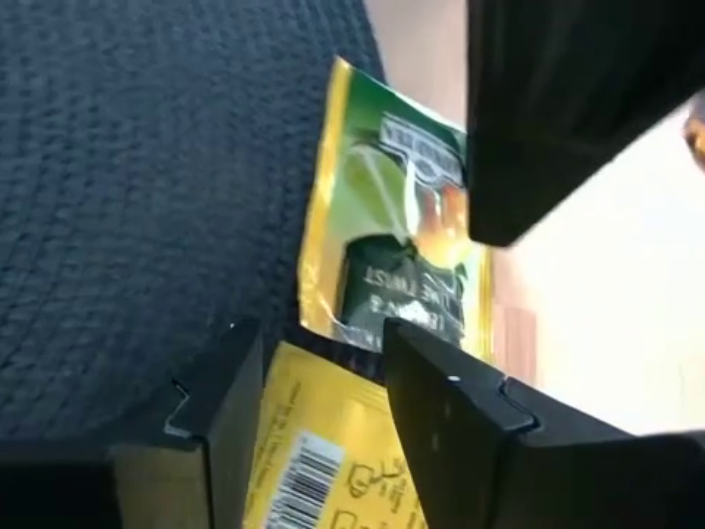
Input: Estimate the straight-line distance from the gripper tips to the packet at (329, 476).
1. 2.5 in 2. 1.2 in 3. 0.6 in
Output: 2
